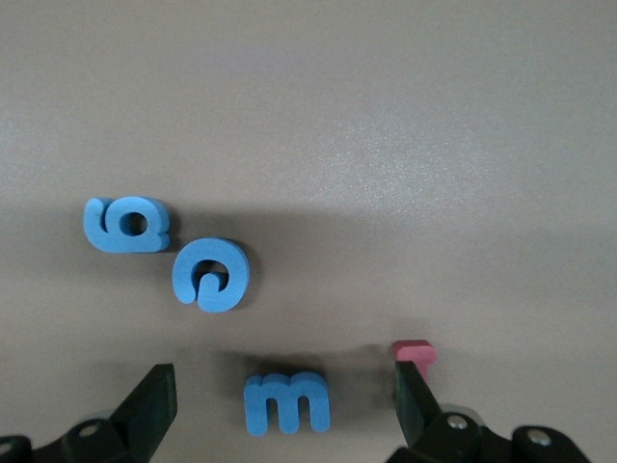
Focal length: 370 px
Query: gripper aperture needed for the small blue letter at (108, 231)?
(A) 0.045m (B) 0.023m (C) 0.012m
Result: B
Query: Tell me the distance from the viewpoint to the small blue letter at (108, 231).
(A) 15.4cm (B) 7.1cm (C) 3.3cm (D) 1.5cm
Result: A
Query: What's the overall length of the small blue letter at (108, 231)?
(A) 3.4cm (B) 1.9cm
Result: A
